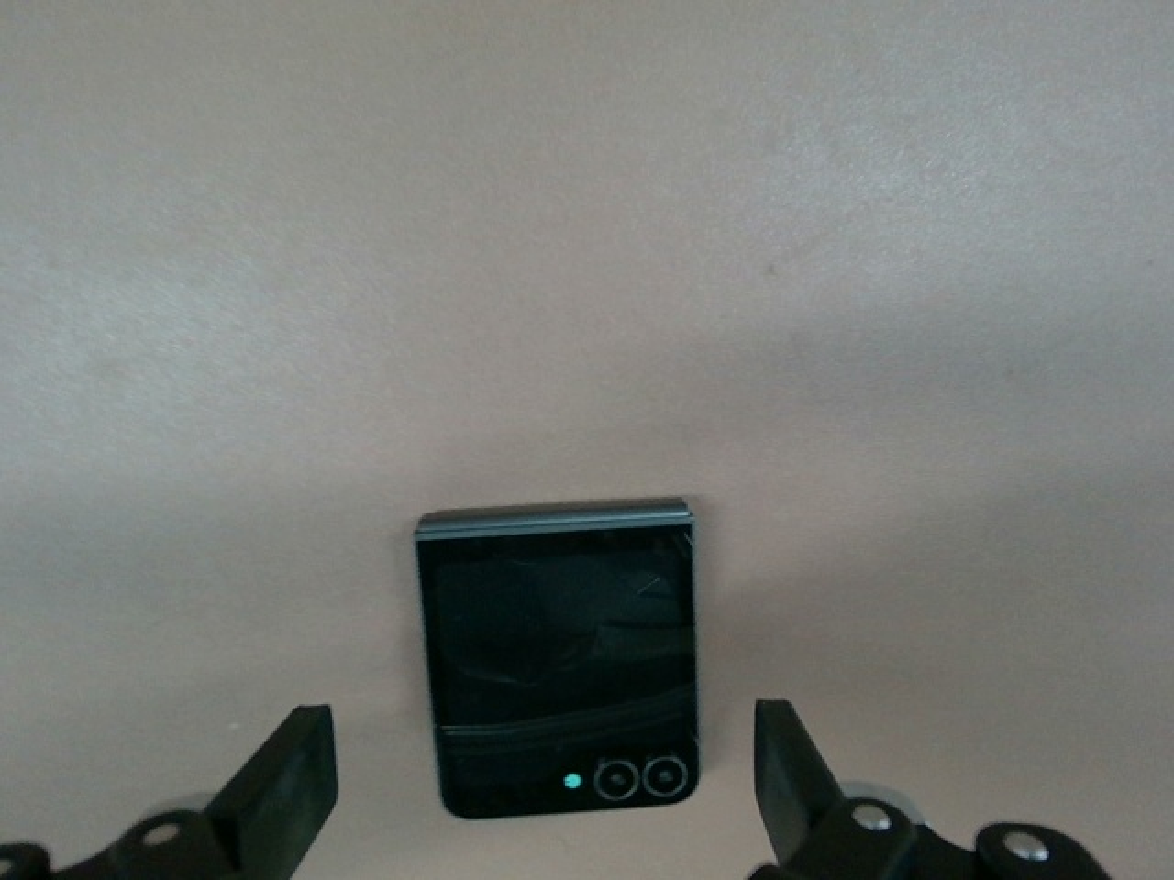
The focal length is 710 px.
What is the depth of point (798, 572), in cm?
20.0
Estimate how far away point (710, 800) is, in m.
0.209
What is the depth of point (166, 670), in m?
0.194
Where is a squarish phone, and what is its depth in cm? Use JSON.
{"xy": [560, 660], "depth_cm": 18.6}
